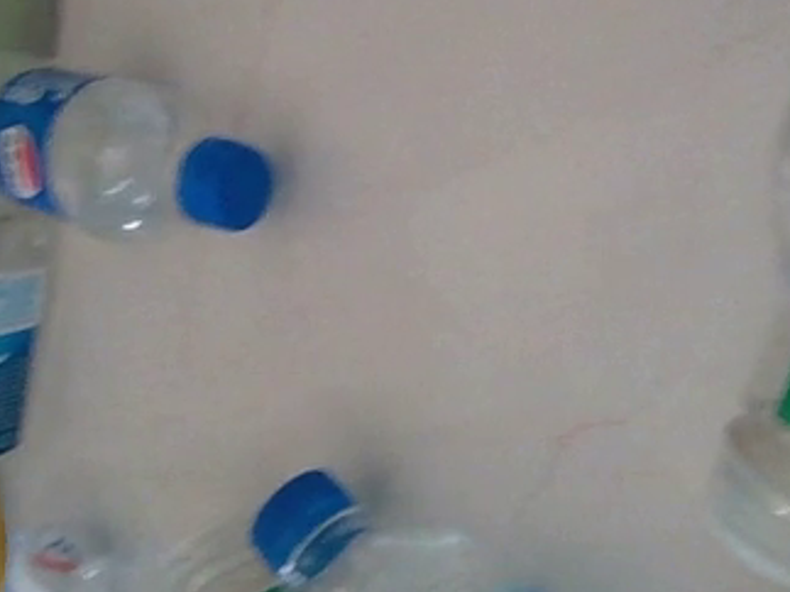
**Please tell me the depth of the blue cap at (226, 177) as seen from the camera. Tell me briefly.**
Roughly 31.0 centimetres from the viewpoint.

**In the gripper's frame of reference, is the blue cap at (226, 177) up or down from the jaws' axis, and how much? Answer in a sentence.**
It's 6.9 centimetres down in the gripper's frame.

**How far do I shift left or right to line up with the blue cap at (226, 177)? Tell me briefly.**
5.6 centimetres left.

